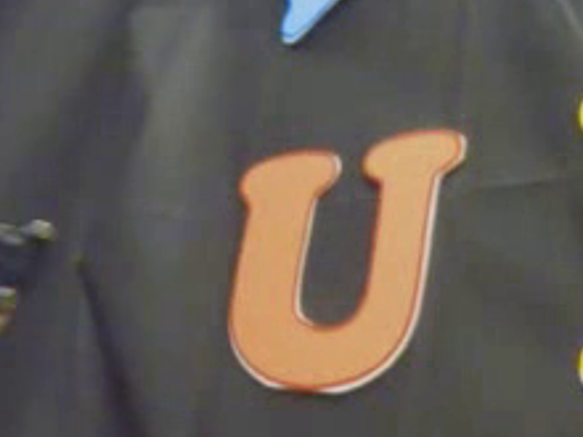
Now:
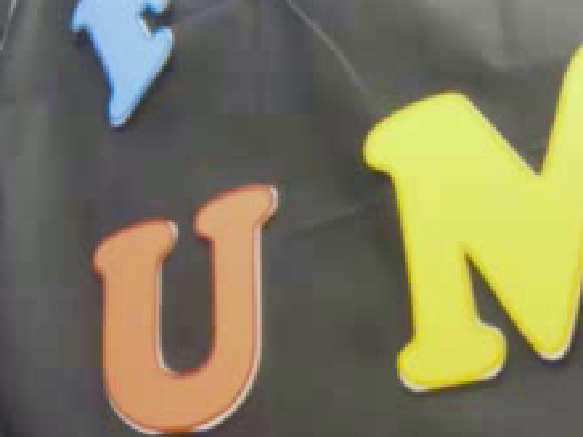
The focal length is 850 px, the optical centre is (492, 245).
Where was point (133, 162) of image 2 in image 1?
[302, 86]
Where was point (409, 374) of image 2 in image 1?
out of view
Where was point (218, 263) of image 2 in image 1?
[384, 210]
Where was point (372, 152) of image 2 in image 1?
out of view
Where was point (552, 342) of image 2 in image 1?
out of view
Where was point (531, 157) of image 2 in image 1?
out of view
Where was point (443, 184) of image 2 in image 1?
out of view
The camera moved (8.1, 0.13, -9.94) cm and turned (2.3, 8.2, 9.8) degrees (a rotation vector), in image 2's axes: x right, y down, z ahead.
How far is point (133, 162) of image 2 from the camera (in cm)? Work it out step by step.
Same point in image 1: (302, 86)
Lens distortion: too large to triangulate
Estimated depth ≈ 106.8 cm
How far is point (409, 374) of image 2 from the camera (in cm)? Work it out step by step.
Same point in image 1: out of view, so can't triangulate
Estimated depth ≈ 76.2 cm
